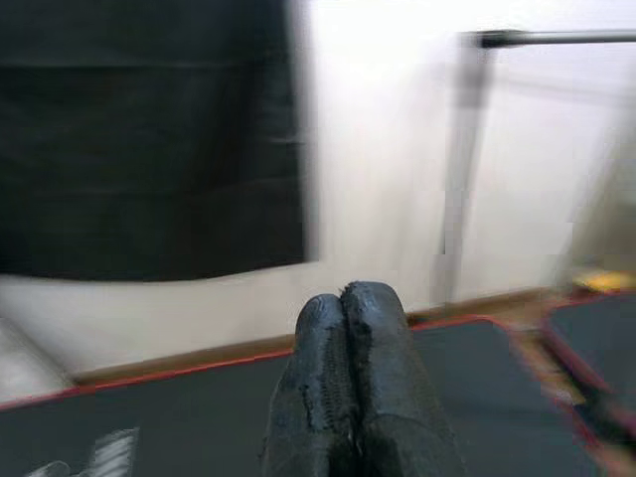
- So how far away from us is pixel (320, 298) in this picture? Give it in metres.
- Pixel (320, 298) is at a depth of 0.094 m.
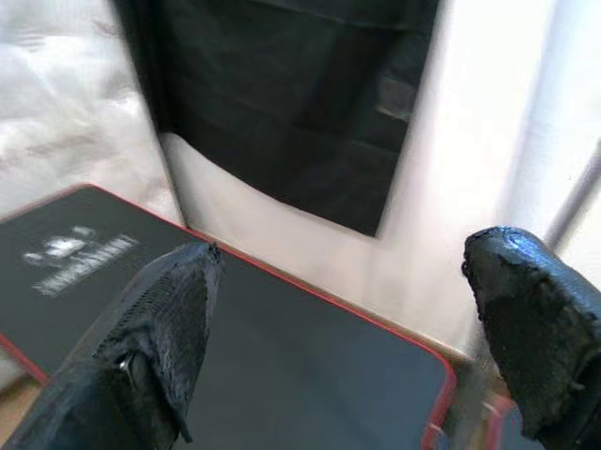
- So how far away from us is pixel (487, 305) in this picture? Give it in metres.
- Pixel (487, 305) is at a depth of 0.090 m.
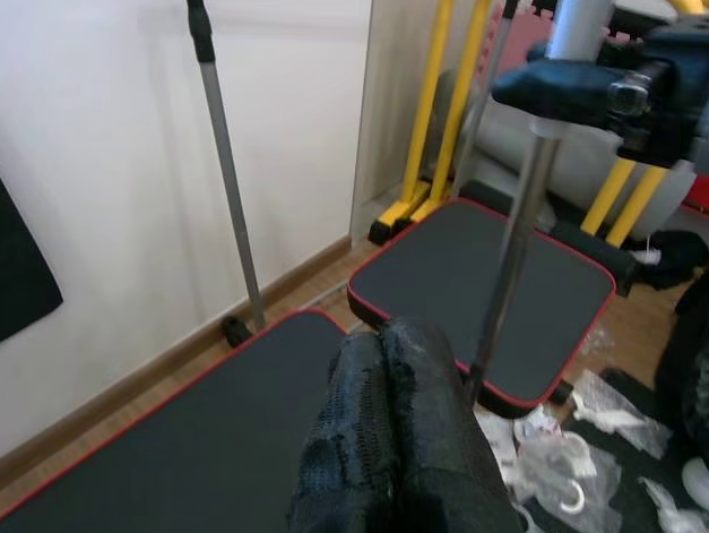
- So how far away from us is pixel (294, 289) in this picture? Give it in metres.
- Pixel (294, 289) is at a depth of 1.210 m.
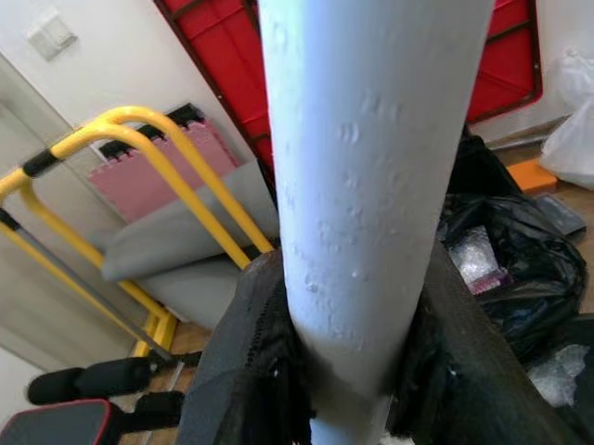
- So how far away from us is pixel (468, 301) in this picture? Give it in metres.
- Pixel (468, 301) is at a depth of 0.066 m.
